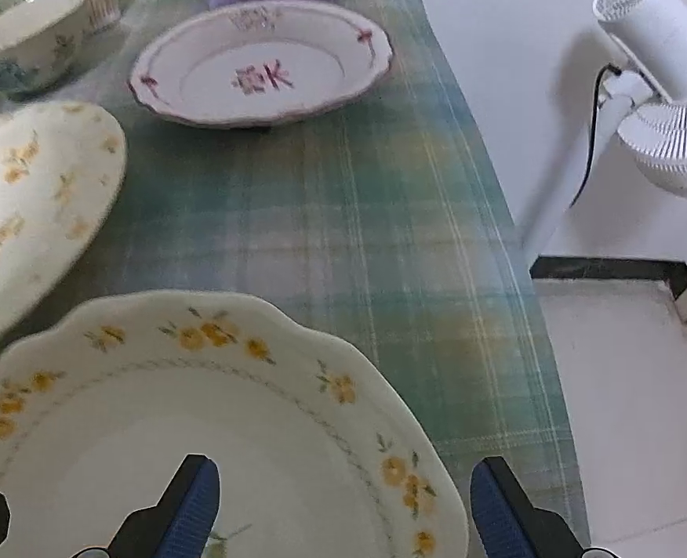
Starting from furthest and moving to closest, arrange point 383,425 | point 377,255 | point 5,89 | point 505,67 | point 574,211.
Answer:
1. point 574,211
2. point 505,67
3. point 5,89
4. point 377,255
5. point 383,425

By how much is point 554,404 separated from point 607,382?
0.936m

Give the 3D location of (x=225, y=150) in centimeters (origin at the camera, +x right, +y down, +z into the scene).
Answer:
(-7.1, -8.0, 28.2)

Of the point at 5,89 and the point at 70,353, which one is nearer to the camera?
the point at 70,353

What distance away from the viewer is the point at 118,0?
0.444 metres

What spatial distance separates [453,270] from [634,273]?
1107 millimetres

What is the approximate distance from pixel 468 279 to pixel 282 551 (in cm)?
14.9

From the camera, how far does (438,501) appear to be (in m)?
0.137

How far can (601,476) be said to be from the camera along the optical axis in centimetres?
84.3

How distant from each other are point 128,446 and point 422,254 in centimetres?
16.1

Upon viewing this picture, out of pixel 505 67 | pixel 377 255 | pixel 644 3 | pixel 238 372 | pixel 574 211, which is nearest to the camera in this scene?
pixel 238 372

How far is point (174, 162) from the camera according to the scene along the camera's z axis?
0.907ft

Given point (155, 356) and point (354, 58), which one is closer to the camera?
point (155, 356)

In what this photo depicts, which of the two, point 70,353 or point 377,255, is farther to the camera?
point 377,255

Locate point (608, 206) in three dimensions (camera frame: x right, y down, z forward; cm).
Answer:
(54.6, -16.5, 89.4)

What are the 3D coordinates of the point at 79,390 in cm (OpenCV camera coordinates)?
(-10.9, 4.3, 17.4)

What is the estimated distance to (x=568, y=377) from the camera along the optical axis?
38.17 inches

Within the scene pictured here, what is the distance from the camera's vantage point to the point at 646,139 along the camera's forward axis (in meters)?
0.473

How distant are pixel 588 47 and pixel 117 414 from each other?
0.727 m

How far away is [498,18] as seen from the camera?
561 mm

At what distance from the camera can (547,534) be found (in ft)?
0.258

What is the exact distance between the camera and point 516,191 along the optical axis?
2.794 ft

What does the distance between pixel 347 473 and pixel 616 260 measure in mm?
1115
